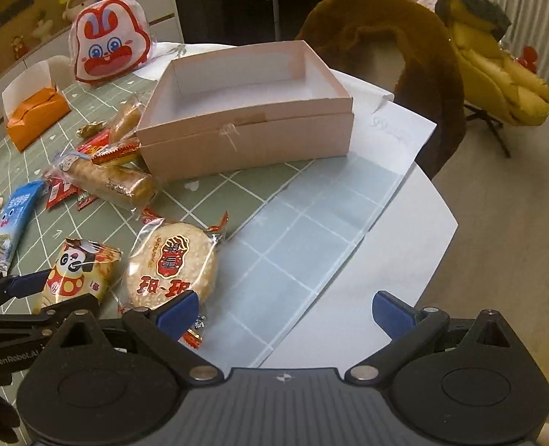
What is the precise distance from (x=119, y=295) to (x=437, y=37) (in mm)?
735

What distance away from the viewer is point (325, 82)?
0.920ft

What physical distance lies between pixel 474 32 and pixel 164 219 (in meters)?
2.166

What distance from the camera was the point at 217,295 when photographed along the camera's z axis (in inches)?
7.65

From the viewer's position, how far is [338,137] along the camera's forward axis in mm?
249

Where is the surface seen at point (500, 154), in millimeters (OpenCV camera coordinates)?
(1529, -476, 1342)

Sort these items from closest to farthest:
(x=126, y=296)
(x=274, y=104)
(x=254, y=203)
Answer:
(x=126, y=296) < (x=274, y=104) < (x=254, y=203)

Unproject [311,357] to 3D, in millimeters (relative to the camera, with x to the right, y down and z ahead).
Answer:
(24, 89, 164)

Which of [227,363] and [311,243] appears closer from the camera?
[227,363]

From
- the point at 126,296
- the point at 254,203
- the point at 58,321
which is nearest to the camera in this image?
the point at 58,321

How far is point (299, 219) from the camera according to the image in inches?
8.97

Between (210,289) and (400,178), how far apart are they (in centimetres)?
20.4

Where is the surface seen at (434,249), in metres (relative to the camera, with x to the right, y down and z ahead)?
(0.136, 0.022, 0.203)

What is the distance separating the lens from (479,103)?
119.6 centimetres

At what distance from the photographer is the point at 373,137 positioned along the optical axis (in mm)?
288

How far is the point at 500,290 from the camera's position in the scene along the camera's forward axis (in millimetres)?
850

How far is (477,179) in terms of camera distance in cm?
121.2

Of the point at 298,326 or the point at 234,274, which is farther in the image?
the point at 234,274

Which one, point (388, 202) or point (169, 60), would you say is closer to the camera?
point (388, 202)

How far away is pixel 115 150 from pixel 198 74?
8.15 inches

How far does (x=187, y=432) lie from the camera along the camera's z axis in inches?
1.40

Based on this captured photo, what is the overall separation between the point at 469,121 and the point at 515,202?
78.7cm

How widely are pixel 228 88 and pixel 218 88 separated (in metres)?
0.015
